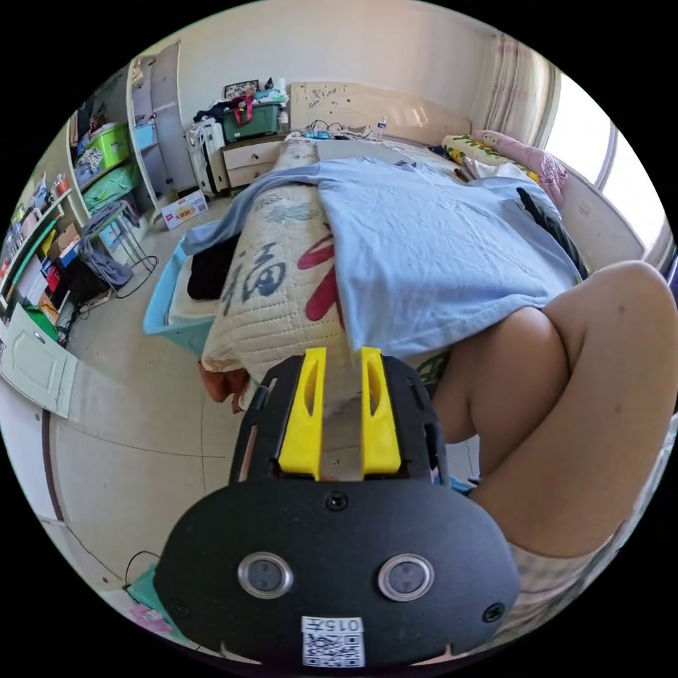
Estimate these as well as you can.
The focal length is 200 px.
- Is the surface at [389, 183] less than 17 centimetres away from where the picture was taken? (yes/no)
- No
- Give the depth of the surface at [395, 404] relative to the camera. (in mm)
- 83 millimetres
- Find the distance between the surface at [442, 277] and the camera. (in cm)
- 19.7 centimetres
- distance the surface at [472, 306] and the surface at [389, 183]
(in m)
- 0.368 metres
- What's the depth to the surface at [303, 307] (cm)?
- 19.3 centimetres
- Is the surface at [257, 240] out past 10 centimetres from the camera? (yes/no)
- Yes
